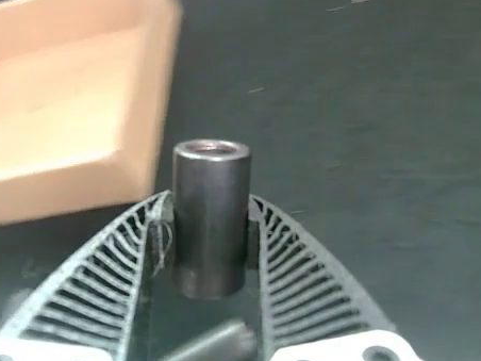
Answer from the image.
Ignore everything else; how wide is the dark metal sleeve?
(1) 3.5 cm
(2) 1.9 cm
2
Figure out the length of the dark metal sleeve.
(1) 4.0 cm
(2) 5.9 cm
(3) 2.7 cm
1
